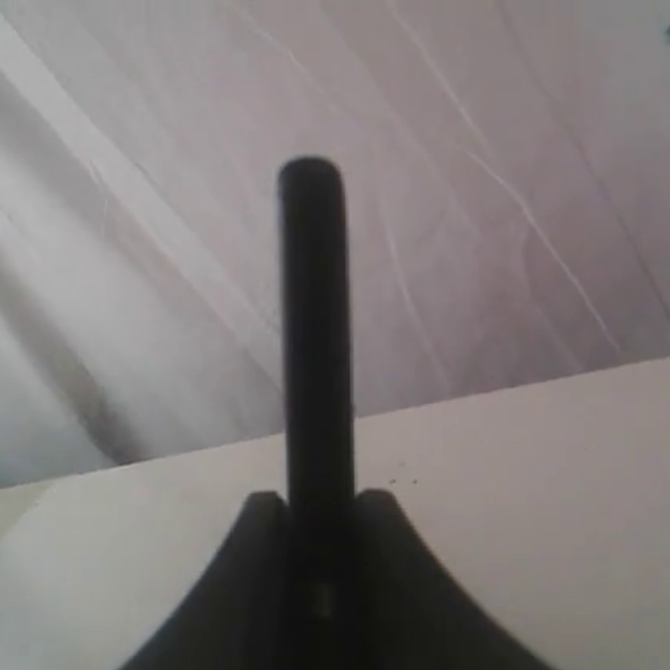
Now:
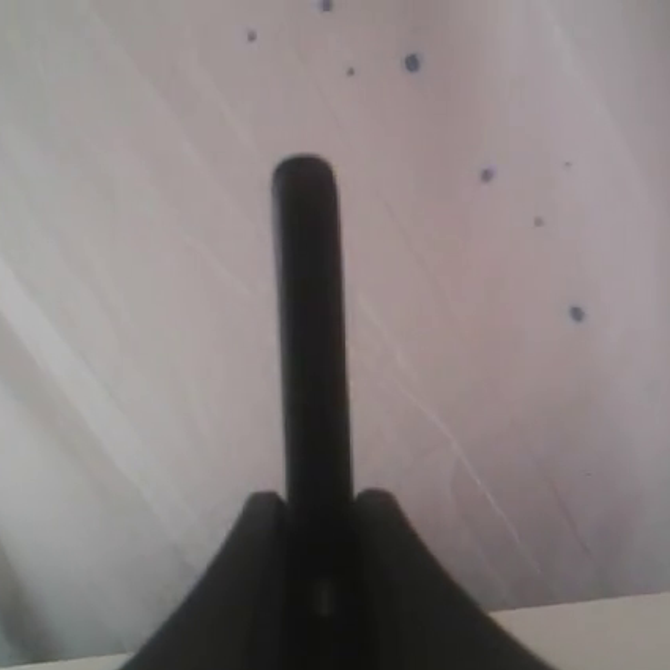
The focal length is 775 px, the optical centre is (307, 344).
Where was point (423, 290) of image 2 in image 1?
[489, 30]
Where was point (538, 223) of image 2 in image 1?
out of view
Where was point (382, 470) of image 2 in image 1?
[447, 250]
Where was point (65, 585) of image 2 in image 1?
[143, 393]
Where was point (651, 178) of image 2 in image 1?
out of view
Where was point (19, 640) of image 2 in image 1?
[108, 447]
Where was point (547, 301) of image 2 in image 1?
[637, 25]
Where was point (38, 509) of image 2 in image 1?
[108, 321]
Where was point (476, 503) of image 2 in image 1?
[550, 277]
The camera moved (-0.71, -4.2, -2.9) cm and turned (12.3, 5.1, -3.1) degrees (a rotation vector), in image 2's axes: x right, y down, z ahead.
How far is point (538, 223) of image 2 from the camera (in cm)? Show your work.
Match in image 1: out of view, so can't triangulate
Estimated depth ≈ 49.1 cm
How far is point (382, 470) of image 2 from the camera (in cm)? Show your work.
Match in image 1: (447, 250)
Lens distortion: small
Without the rotation = (447, 250) rotated by (-12.3, -5.1, 3.1) degrees = (377, 423)
Disparity in y = 423 - 470 = -47 px
Pixels from centre = 423 - 344 = 79 px
Depth = (focal length · move down - pixels from centre · move ahead) / disparity = (775 · (-4.2) - 79 · (-2.9)) / (-47) = (-3255 - (-229.1)) / (-47) = -3025.9 / (-47) = 64.4 cm
